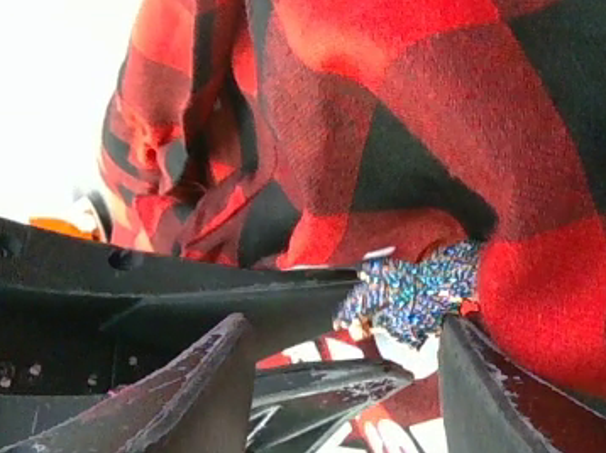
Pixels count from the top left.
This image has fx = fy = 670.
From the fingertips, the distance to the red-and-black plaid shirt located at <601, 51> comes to 8 cm.
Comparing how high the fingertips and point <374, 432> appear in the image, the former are higher.
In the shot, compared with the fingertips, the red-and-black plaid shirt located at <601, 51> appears higher.
